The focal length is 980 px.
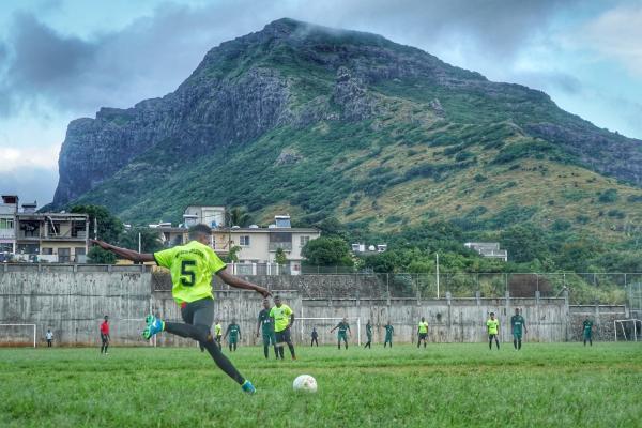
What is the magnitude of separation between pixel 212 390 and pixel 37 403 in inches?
104

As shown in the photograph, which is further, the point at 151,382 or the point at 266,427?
the point at 151,382

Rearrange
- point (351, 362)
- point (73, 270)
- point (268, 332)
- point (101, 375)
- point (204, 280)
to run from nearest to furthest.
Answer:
point (204, 280) → point (101, 375) → point (351, 362) → point (268, 332) → point (73, 270)

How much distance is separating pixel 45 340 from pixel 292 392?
44.6 m

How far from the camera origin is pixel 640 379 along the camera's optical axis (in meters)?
15.8

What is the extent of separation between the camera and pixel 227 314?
57.3 metres

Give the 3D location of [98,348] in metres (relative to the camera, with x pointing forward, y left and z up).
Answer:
(51.41, 11.63, -7.03)

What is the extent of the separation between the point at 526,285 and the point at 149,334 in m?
56.2

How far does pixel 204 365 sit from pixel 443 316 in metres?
42.3

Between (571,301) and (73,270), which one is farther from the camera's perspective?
(571,301)

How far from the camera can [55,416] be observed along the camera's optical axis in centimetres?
1042

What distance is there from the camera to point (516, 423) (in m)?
10.4

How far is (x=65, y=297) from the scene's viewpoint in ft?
182

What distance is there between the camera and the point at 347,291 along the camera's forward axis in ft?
254

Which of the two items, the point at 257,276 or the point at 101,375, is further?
the point at 257,276

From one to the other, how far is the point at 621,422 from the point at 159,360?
1734cm

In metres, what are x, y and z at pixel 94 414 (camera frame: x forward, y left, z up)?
(10.63, 2.45, -2.17)

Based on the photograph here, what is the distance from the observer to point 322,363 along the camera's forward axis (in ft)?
78.4

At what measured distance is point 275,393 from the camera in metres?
12.7

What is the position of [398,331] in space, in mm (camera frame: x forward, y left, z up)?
(61781, -4882, -7373)

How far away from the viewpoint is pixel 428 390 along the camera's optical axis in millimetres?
13367

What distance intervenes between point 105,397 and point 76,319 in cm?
4484

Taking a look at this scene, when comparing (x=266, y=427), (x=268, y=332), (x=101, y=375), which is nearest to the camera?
(x=266, y=427)
